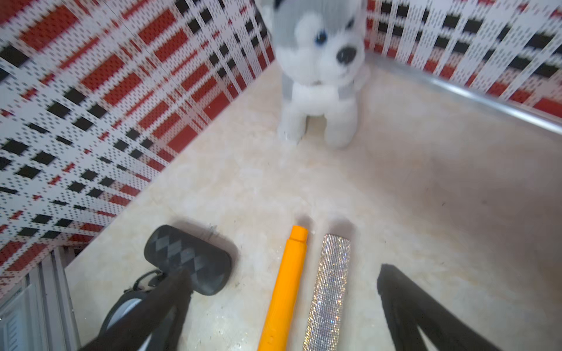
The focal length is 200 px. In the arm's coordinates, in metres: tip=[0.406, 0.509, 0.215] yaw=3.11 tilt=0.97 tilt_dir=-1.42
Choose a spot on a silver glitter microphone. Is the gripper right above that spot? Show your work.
Silver glitter microphone: pixel (325, 317)
Going straight down, the gripper lands at: (318, 284)
Offset right in the image ~ 0.006 m
Offset up in the image ~ -0.032 m
Image right, in the arm's axes = (cos(yaw), sin(yaw)) = (cos(3.11), sin(3.11)) = (-1.000, 0.032)
Image up, in the arm's axes = (-sin(yaw), cos(yaw)) = (-0.032, -1.000)
Move = offset right * image right + offset up * image up = 0.006 * (-1.000, 0.032) + (-0.032) * (-0.032, -1.000) = (-0.005, 0.032) m
New position = tip + move = (0.406, 0.509) + (-0.005, 0.032) = (0.401, 0.541) m
Length of the move = sqrt((-0.005)**2 + 0.032**2) = 0.032 m
Lined up (within 0.02 m)? 0.032 >= 0.02, so no
